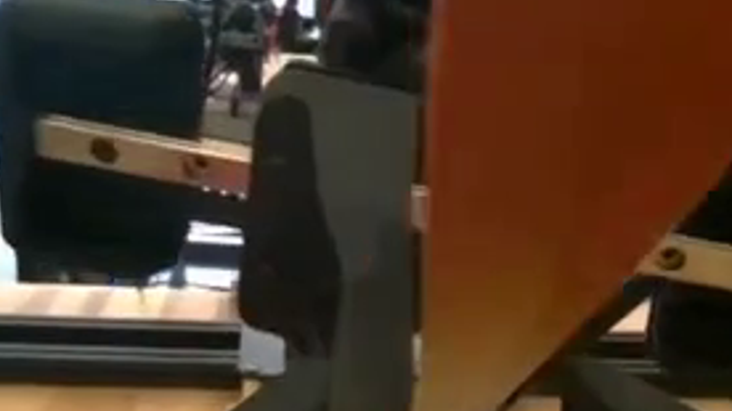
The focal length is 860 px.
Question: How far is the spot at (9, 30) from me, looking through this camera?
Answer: It's about 0.165 metres away.

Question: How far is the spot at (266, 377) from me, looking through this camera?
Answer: It's about 0.554 metres away.

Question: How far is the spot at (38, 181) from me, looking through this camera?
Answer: It's about 0.174 metres away.

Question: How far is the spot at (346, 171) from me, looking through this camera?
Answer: It's about 0.153 metres away.

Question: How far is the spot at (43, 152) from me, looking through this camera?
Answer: It's about 0.171 metres away.

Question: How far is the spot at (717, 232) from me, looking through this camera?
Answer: It's about 0.172 metres away.

